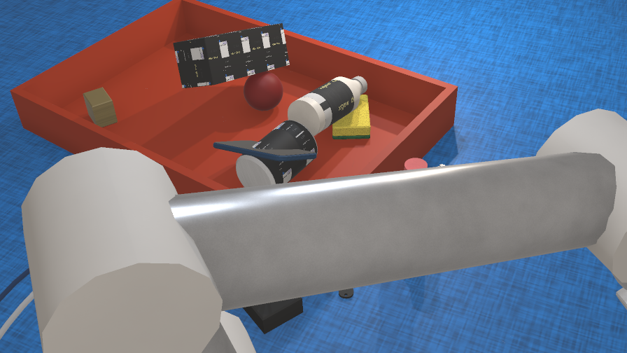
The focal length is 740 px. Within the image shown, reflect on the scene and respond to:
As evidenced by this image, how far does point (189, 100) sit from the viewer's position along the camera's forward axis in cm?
128.2

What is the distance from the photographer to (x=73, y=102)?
4.234ft

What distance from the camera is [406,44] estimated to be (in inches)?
55.49

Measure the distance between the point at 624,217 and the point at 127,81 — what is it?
0.98 m

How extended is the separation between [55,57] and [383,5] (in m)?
0.67

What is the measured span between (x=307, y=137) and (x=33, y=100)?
449 millimetres

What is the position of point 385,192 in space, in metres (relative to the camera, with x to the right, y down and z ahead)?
(0.051, 0.011, 0.520)

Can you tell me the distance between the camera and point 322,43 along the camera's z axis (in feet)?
4.18

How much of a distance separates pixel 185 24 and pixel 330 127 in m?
0.44

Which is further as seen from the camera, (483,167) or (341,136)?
(341,136)

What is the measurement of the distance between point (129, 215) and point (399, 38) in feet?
3.52

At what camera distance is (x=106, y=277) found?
1.312 ft

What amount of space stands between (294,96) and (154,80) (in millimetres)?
265

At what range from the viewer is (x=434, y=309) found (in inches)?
35.89

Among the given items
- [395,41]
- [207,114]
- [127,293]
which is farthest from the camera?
[395,41]

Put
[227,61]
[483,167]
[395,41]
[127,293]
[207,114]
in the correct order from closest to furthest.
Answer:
1. [127,293]
2. [483,167]
3. [227,61]
4. [207,114]
5. [395,41]

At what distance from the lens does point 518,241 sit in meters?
0.56

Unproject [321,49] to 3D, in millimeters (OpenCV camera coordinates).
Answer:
(14, -220, 1271)

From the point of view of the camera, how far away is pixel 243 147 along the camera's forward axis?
1.05 m

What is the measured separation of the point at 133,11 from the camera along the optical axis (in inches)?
61.22

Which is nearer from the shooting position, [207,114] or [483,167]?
[483,167]

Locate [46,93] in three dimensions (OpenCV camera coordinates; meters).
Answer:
(-0.450, -0.140, 1.239)

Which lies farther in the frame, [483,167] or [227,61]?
[227,61]
